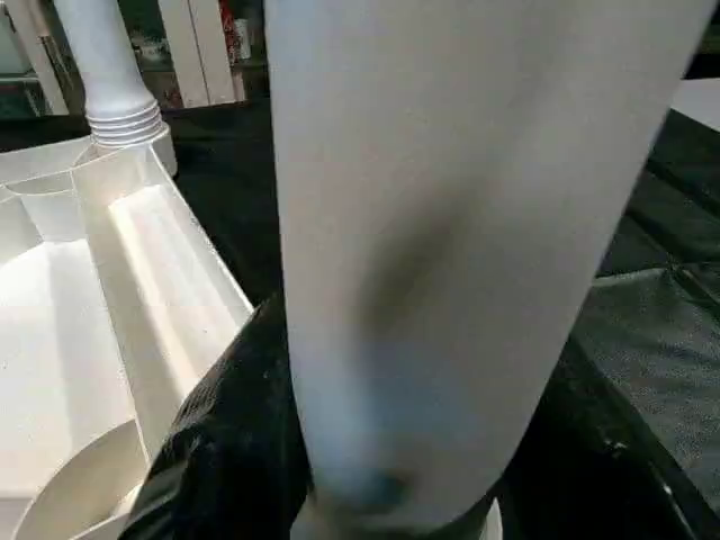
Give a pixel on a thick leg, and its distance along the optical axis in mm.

column 450, row 225, 46 millimetres

